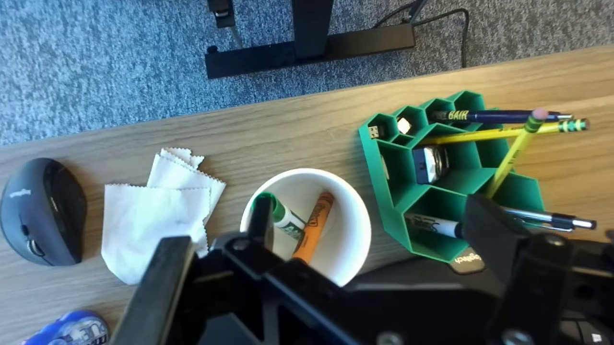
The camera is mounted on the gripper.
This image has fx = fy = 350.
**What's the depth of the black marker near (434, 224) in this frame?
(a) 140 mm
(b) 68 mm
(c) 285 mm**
c

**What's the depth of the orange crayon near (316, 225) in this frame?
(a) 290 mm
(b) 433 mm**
a

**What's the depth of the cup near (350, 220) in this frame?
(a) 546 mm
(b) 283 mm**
b

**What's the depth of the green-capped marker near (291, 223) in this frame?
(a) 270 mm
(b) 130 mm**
a

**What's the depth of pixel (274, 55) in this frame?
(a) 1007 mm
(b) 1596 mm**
a

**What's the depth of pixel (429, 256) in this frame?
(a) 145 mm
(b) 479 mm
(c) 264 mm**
c

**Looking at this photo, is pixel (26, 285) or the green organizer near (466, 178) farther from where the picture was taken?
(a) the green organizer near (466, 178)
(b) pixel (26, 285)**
b

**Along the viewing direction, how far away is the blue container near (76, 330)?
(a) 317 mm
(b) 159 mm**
a

